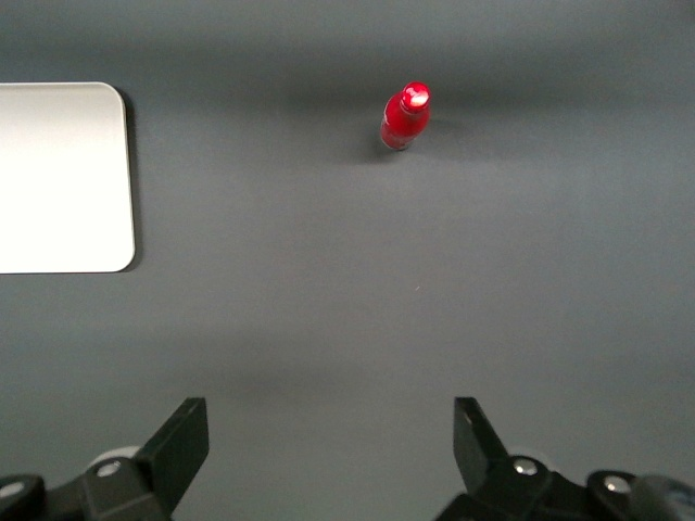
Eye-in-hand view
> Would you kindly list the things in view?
Red bottle, white rounded panel, black gripper fingers, grey surface
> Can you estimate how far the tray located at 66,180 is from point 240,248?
26.6 centimetres
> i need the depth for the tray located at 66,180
59.5 centimetres
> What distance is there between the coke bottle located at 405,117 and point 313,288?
28.0 centimetres
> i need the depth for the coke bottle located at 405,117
44.2 centimetres
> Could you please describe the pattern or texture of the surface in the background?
The grey surface looks plain and smooth, with soft darker shadows across it.
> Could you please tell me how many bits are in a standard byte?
Eight bits
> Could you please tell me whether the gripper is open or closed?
The gripper is open.
